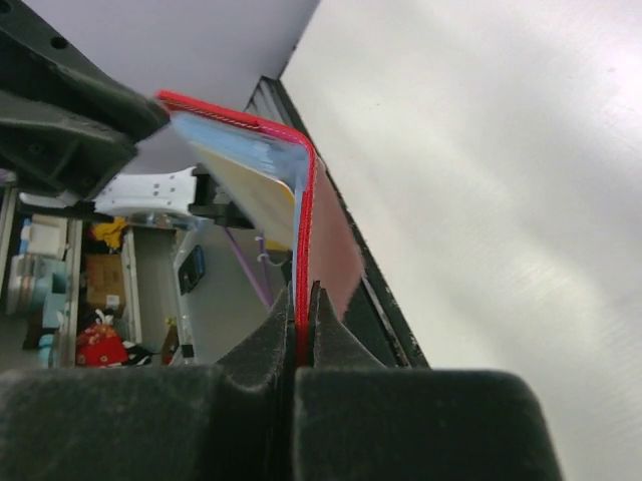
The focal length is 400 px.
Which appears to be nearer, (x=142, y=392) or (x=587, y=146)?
(x=142, y=392)

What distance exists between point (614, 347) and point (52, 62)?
14.78 inches

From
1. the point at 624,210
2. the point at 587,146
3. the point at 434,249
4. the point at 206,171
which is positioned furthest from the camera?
the point at 206,171

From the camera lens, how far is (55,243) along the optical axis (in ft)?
7.46

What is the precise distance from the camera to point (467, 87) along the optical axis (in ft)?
1.19

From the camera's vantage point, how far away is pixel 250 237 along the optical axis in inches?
26.81

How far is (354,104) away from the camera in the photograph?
1.619ft

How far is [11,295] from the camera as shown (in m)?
2.04

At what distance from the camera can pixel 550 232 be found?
11.46 inches

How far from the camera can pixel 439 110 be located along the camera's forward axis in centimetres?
38.6

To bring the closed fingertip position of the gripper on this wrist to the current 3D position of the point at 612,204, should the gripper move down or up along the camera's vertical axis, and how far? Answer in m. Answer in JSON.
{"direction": "up", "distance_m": 0.045}

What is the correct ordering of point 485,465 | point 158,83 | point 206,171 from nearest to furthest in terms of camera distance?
point 485,465 < point 206,171 < point 158,83

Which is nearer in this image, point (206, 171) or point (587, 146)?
point (587, 146)

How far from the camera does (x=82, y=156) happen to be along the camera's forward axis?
0.695ft

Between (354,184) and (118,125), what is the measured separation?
11.31 inches

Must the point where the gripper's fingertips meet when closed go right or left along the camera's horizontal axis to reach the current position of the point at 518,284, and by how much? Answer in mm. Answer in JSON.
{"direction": "right", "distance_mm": 158}

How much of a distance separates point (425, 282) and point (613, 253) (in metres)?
0.16

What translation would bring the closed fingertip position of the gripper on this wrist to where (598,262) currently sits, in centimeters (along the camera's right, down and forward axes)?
(19.2, -0.7, 11.5)

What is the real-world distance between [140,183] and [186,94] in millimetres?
247

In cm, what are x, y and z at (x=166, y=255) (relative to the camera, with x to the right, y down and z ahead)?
(-108.8, 8.5, 270.9)

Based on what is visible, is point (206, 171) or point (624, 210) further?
point (206, 171)

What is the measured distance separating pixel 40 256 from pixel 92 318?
1.568ft

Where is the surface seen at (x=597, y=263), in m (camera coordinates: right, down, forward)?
(0.186, 0.014, 0.265)

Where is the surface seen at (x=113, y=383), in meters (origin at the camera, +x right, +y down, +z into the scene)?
(-0.018, 0.012, 0.034)

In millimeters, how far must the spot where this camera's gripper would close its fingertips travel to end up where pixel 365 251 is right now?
307

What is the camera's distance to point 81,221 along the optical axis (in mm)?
2450

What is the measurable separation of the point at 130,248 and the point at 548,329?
8.609ft
